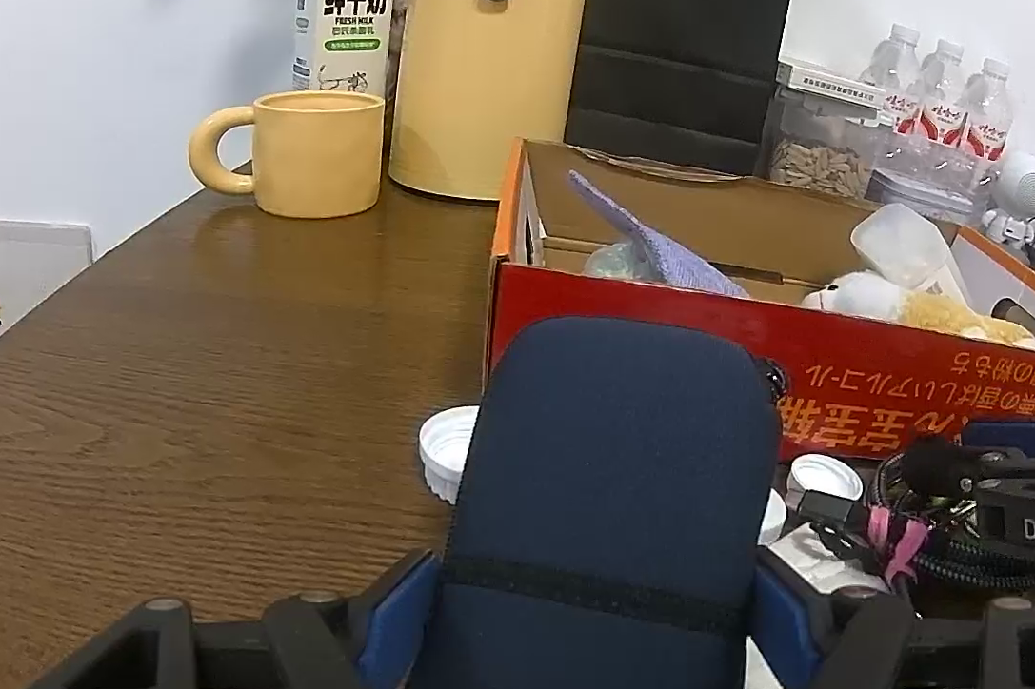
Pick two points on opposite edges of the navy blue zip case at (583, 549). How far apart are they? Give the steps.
Real size ≈ 6.0 cm
Opposite edges: (451, 530), (754, 574)
Apparent size = √((754 - 451)² + (574 - 530)²) = 306 px
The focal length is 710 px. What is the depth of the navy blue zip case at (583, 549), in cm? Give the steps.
Distance from the camera = focal length × real size / apparent size = 710 × 6.0 / 306 = 13.9 cm
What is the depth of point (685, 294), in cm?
24.1
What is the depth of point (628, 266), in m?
0.328
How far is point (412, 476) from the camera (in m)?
0.249
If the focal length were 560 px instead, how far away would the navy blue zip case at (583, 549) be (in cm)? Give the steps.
Distance from the camera = focal length × real size / apparent size = 560 × 6.0 / 306 = 11.0 cm
